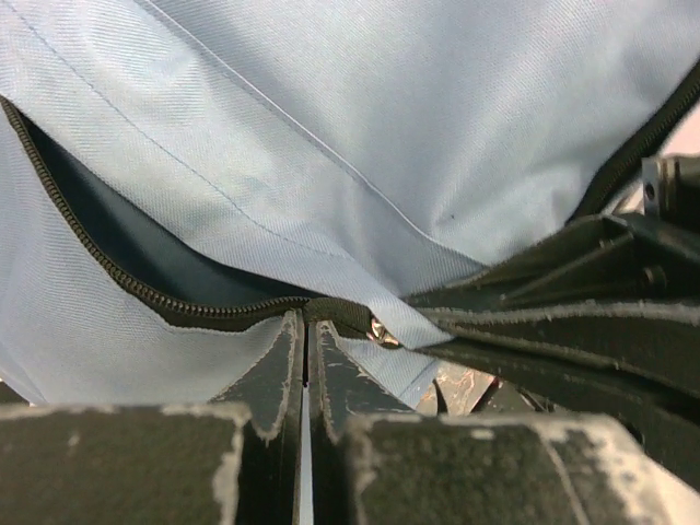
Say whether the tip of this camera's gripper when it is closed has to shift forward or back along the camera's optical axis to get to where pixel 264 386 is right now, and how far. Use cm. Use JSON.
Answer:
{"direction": "back", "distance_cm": 6.2}

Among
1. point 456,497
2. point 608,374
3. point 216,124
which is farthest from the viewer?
point 216,124

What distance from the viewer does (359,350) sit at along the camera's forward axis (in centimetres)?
18.7

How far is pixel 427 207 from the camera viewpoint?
0.180 metres

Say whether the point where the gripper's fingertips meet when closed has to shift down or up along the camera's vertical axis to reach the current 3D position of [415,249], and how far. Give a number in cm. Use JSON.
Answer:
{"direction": "up", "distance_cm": 2.4}

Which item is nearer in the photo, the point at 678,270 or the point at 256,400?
the point at 256,400

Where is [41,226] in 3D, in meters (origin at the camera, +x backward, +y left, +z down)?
(-0.180, 0.125, -0.014)

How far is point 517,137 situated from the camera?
174mm

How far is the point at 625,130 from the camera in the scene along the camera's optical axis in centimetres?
17.9

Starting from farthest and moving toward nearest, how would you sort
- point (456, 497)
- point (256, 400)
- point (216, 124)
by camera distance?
1. point (216, 124)
2. point (256, 400)
3. point (456, 497)

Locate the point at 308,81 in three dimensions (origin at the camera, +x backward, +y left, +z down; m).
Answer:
(-0.176, 0.016, -0.068)

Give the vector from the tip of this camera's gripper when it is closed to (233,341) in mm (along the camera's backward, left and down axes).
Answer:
(-32, 32, 12)

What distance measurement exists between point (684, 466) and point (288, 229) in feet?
0.436

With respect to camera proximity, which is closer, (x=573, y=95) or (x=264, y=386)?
(x=264, y=386)

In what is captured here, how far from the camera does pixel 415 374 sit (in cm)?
20.4

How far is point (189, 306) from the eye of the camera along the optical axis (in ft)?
0.526

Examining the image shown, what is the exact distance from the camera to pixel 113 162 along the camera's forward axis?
0.161 meters

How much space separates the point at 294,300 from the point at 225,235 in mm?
37

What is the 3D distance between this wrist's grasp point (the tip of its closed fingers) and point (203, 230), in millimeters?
56

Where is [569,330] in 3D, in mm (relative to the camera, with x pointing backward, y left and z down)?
(-130, -58, 18)

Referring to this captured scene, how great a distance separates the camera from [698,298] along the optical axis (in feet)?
0.405

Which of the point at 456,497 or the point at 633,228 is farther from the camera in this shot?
the point at 633,228

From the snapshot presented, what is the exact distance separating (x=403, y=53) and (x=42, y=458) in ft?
0.566

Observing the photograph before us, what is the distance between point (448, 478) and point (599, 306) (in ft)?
0.357

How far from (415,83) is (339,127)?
31mm

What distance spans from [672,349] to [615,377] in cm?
2.1

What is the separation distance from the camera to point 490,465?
1.25 inches
